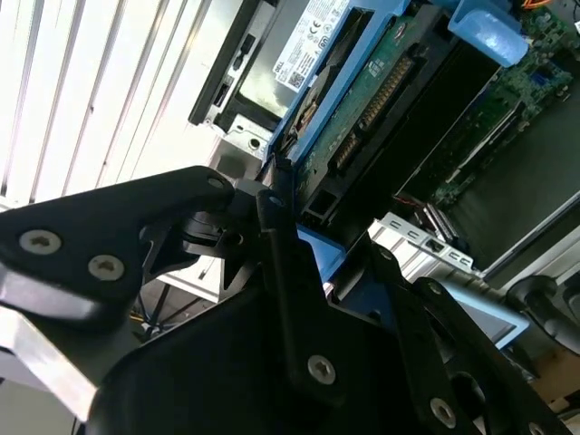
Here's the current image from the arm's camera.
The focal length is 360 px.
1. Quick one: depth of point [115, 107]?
~45.9 cm.
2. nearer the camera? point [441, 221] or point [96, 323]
Point [96, 323].
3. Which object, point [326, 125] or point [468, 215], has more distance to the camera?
Point [468, 215].
